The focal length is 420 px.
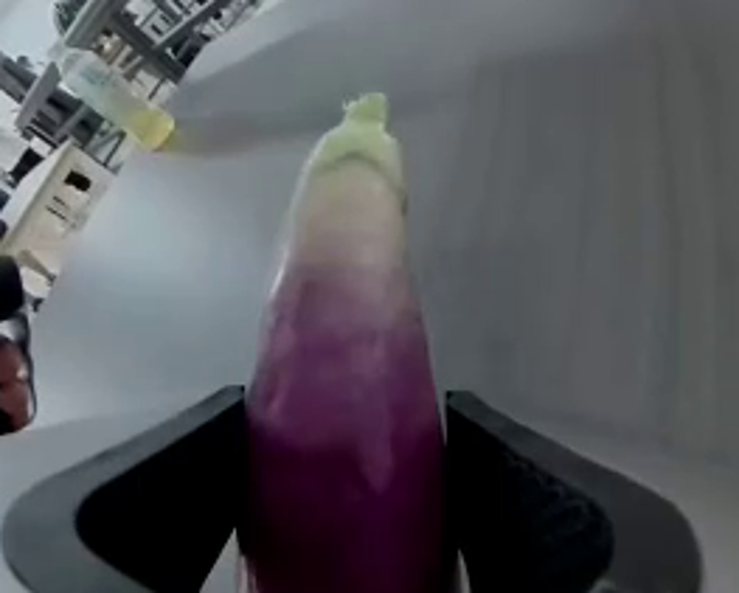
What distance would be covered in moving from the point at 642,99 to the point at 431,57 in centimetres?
16.8

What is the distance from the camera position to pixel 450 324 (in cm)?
20.1

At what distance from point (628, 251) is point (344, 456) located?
0.14 metres

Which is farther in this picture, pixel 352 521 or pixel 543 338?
pixel 543 338

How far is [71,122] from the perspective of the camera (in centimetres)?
172.6

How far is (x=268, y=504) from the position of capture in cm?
8.8

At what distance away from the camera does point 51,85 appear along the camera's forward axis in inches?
52.28

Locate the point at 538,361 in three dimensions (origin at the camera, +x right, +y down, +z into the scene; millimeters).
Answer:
(68, 28, 171)

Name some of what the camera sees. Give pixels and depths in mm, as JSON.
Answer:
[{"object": "eggplant", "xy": [347, 439], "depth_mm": 87}]

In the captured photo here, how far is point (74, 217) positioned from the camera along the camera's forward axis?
5.178ft

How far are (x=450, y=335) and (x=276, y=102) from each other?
0.33m

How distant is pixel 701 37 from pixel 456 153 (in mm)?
155

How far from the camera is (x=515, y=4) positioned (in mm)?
256

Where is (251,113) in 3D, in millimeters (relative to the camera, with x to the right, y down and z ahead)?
(-132, -199, 427)

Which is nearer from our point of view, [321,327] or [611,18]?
[321,327]

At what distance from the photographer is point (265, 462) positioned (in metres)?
0.09

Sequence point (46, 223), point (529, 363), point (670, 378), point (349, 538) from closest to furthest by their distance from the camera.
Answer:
point (349, 538)
point (670, 378)
point (529, 363)
point (46, 223)

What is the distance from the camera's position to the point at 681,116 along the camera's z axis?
165 millimetres
